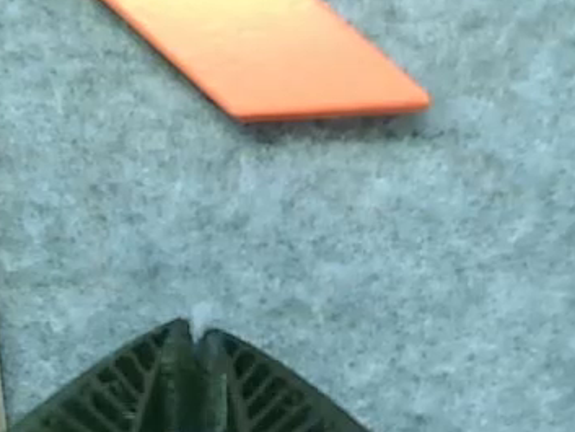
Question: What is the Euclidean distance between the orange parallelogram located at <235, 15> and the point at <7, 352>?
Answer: 8.0 centimetres

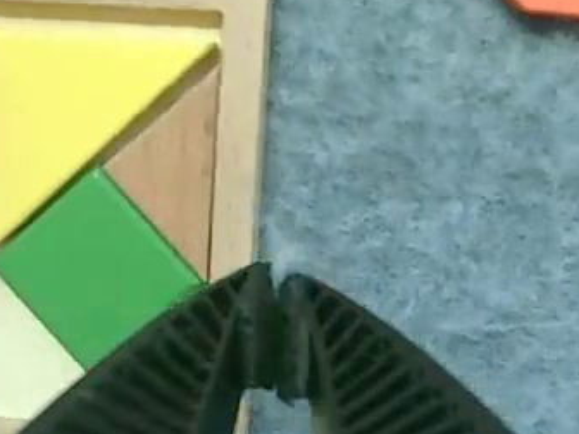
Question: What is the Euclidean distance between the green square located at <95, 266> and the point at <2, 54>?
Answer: 5.1 centimetres

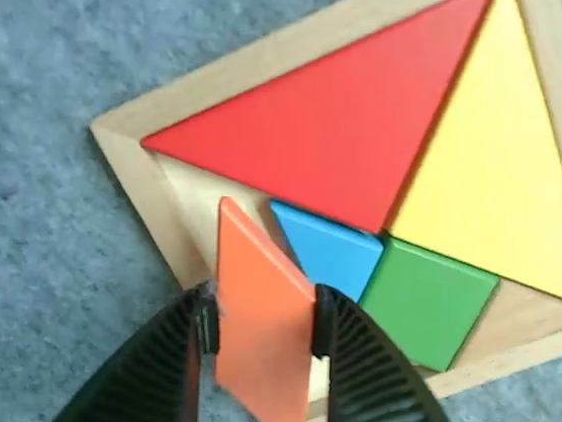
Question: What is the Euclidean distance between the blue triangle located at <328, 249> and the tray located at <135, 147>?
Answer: 6.0 centimetres

